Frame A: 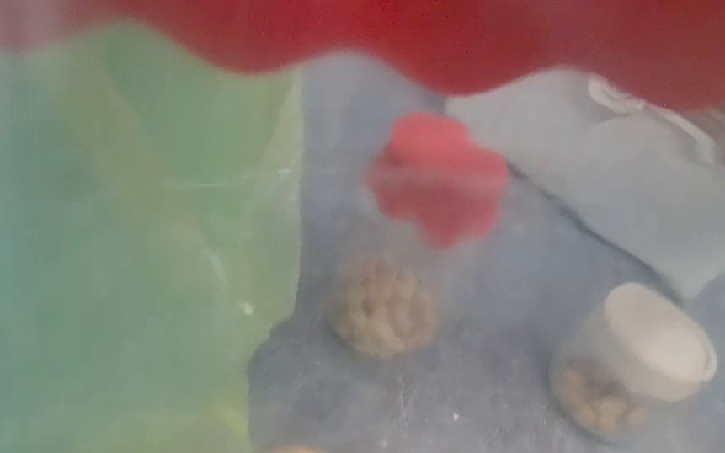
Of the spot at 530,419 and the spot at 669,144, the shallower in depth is the spot at 530,419.
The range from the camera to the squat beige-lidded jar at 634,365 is 12.2 inches.
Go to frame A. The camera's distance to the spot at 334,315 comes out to 13.9 inches.
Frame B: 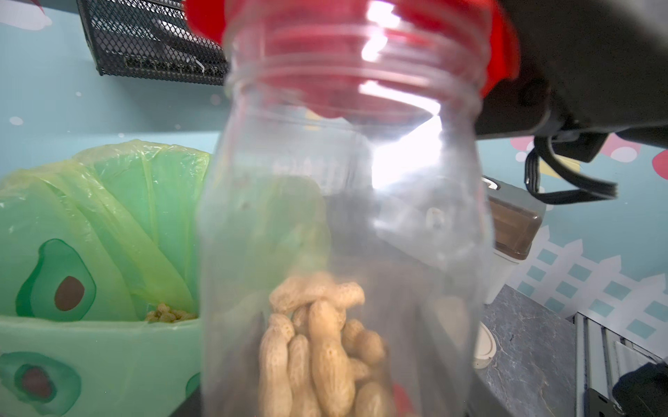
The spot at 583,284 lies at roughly 20.8 inches from the camera.
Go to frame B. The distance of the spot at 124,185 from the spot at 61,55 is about 12.4 inches.
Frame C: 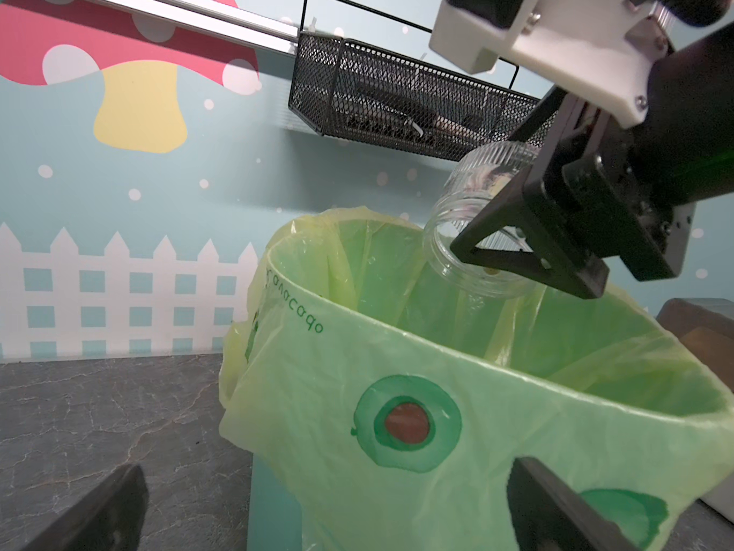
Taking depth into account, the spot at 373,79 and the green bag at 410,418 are 13.0 inches apart.
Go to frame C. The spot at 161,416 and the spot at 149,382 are 2.5 inches apart.
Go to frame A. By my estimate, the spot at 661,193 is 19.0 inches from the camera.
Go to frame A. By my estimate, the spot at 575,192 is 21.0 inches from the camera.
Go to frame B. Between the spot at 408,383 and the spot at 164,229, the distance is 11.8 inches.
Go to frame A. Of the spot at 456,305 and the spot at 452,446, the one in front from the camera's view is the spot at 452,446.
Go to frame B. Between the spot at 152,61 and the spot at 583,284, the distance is 35.2 inches.
